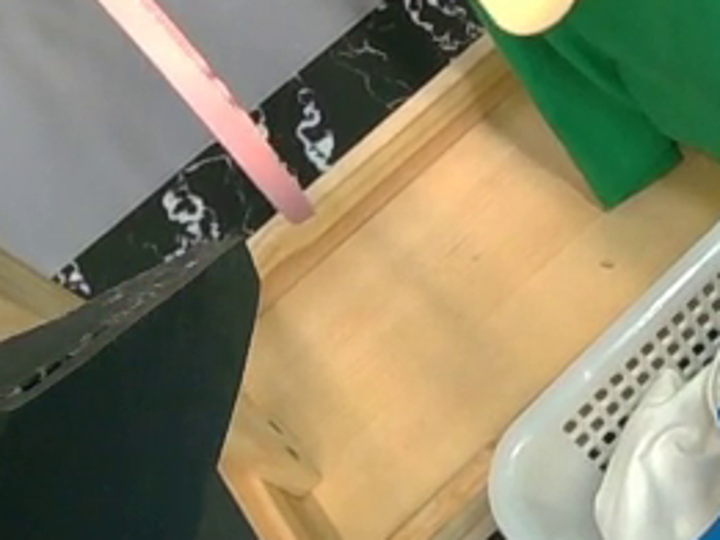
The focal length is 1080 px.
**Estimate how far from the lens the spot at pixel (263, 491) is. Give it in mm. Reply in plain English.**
Seen from the camera, the spot at pixel (263, 491) lies at a depth of 621 mm.

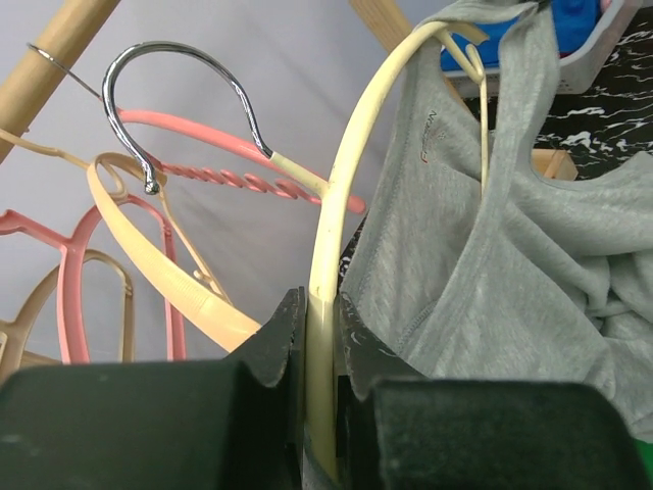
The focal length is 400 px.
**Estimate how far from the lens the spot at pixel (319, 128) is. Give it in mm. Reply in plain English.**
Seen from the camera, the spot at pixel (319, 128) lies at a depth of 754 mm.

